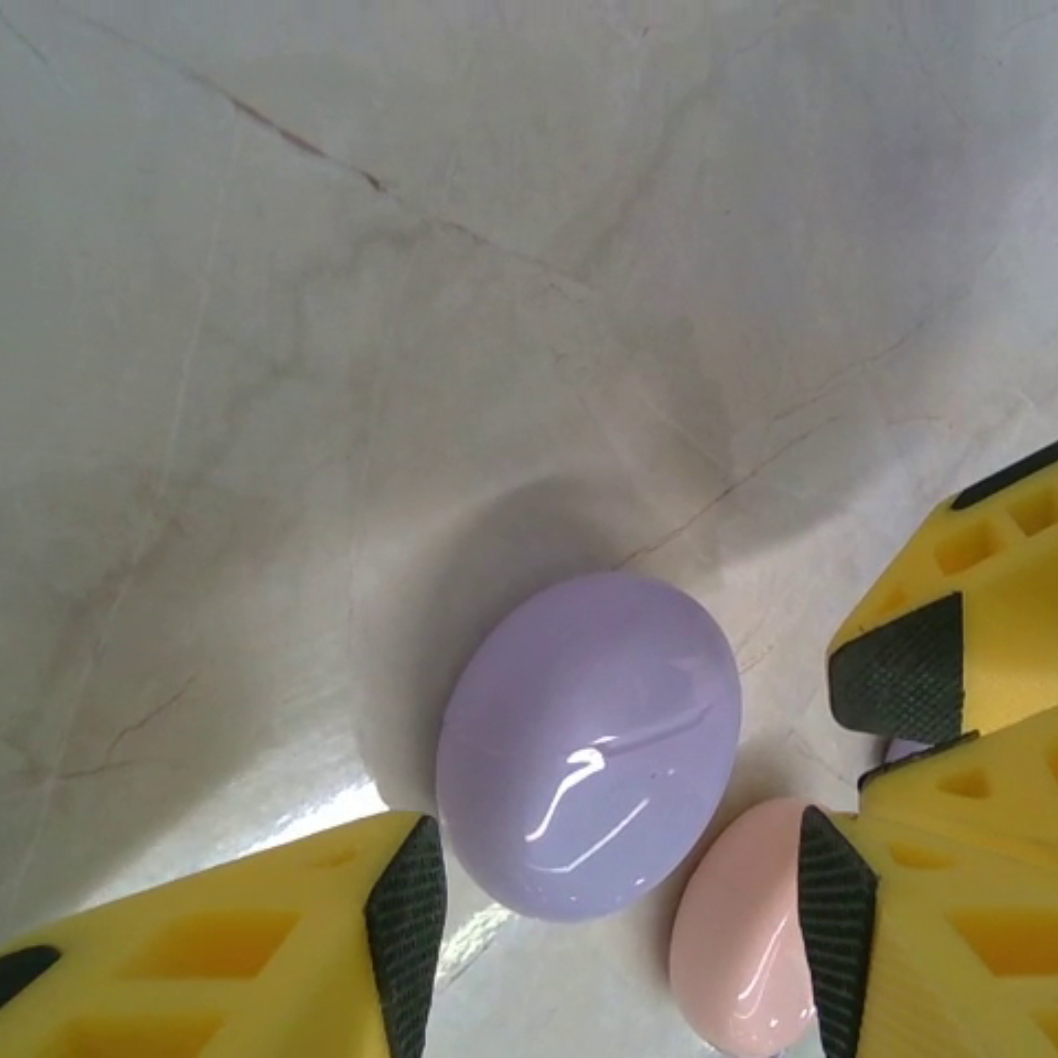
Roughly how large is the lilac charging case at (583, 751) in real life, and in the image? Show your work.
True size ≈ 4.7 cm
Edges: (507, 906), (667, 585)
Size in the image = √((667 − 507)² + (906 − 585)²) = 359 px
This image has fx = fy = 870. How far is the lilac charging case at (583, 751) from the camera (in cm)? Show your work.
Distance from the camera = focal length × true size ÷ size in the image = 870 × 4.7 ÷ 359 = 11.4 cm
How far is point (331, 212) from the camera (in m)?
0.093
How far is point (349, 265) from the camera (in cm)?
9.6
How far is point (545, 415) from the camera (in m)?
0.119
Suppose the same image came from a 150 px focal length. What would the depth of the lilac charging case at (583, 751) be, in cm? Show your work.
Distance from the camera = focal length × true size ÷ size in the image = 150 × 4.7 ÷ 359 = 2.0 cm
